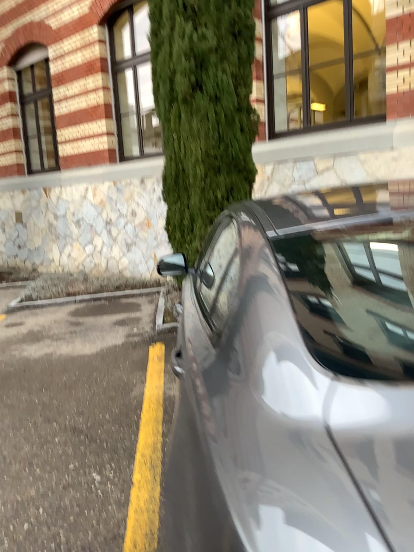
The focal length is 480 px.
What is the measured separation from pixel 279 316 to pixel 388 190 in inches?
25.3

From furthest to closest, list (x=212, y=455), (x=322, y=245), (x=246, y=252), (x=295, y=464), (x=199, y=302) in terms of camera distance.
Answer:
(x=199, y=302) → (x=246, y=252) → (x=322, y=245) → (x=212, y=455) → (x=295, y=464)

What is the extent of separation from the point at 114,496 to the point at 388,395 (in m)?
1.96

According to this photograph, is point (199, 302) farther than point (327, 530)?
Yes

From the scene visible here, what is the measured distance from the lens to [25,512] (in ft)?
7.57

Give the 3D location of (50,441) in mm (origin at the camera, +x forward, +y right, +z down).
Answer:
(2975, -956, 1012)

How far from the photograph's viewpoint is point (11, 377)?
4168mm

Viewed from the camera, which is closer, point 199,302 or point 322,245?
point 322,245

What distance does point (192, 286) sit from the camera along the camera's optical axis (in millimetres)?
2024

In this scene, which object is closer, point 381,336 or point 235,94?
point 381,336

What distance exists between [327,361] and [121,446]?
2.29 metres

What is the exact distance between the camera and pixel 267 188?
5.94 feet

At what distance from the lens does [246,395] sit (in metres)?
0.97

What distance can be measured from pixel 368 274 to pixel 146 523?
1580 mm

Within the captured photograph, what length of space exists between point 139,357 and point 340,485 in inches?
152

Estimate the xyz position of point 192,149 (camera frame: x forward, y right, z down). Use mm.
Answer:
(4941, -152, -1302)

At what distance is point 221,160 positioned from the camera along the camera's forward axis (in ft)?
16.1

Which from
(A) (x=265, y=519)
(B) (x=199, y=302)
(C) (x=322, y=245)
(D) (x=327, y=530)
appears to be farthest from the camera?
(B) (x=199, y=302)

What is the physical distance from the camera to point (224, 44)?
4.74 meters

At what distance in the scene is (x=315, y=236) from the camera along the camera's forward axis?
1.31 m

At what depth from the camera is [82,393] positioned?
3687 mm

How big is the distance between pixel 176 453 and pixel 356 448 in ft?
2.04

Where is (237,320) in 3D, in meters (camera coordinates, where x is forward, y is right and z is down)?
(1.20, 0.08, 0.11)
